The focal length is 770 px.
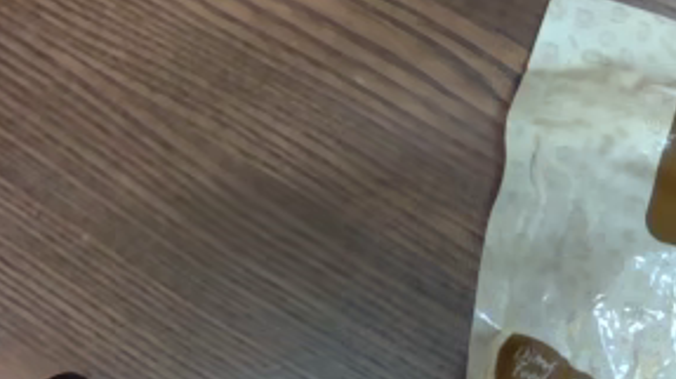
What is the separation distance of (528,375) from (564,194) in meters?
0.05

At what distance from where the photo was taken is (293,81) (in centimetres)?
24.0

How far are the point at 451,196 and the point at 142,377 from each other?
116mm

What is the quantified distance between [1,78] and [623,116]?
0.649 feet

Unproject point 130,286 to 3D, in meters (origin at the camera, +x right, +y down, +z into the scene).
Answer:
(-0.064, 0.030, 0.263)

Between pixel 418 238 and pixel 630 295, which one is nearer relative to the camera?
pixel 630 295

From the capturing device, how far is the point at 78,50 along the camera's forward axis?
0.26 m

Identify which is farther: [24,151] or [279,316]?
[24,151]

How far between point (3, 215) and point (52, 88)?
0.148 ft

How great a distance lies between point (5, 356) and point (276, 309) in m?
0.10

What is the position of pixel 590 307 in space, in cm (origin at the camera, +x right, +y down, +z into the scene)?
(6.7, 3.2, 19.7)

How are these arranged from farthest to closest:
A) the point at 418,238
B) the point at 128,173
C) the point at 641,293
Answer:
the point at 128,173
the point at 418,238
the point at 641,293

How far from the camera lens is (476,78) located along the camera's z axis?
0.732 ft

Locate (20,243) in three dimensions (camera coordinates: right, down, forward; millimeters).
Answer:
(-100, 17, 274)

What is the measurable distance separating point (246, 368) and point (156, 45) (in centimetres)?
10.5

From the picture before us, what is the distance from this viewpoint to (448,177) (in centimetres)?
22.8

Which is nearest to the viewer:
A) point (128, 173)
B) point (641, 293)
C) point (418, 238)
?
point (641, 293)

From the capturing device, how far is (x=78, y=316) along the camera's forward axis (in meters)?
0.27

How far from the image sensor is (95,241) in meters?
0.27

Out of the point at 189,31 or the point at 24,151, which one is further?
the point at 24,151

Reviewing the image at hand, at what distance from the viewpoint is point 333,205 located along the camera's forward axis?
0.24 metres

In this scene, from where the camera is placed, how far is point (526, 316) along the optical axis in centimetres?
21.1

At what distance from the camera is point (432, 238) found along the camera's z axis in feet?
0.76
